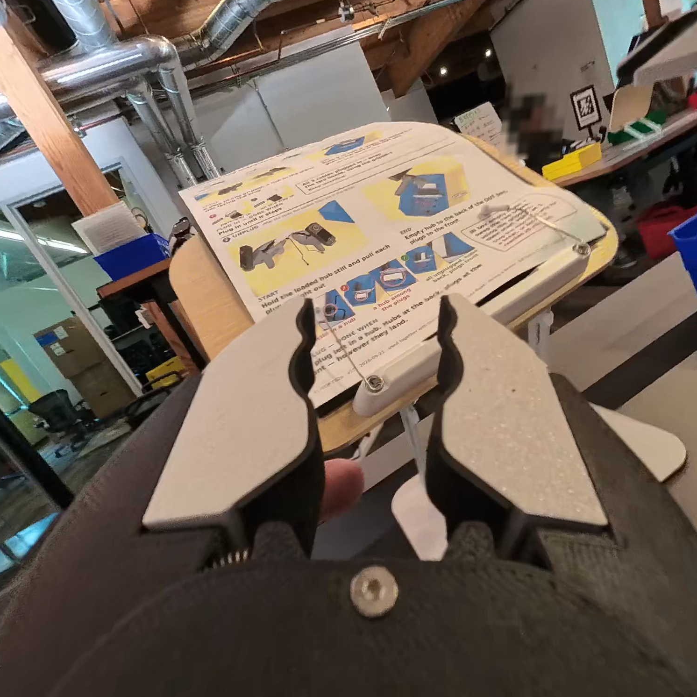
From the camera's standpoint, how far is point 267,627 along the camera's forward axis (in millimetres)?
48

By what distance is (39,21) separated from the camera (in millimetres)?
2552

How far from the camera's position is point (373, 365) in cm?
24.4

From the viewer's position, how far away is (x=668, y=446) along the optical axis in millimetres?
286

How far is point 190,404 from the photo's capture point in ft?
0.281

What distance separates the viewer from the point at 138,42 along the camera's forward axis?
231.4 cm

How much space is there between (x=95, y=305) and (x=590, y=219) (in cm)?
462.9

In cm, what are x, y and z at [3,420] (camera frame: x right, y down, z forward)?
(-111.6, 22.5, 133.6)

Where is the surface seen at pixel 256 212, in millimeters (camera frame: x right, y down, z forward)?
(-83, -127, 348)

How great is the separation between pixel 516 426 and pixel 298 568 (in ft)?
0.159

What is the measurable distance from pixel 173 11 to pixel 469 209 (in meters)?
4.269

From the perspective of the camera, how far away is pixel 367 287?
28.8cm

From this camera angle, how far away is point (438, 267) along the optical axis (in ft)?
0.953

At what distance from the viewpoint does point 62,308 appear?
524.8 centimetres

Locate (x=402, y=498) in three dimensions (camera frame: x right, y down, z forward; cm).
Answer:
(5.8, 15.1, 39.0)

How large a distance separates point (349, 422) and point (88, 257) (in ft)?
16.396

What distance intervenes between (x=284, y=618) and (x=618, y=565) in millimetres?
48
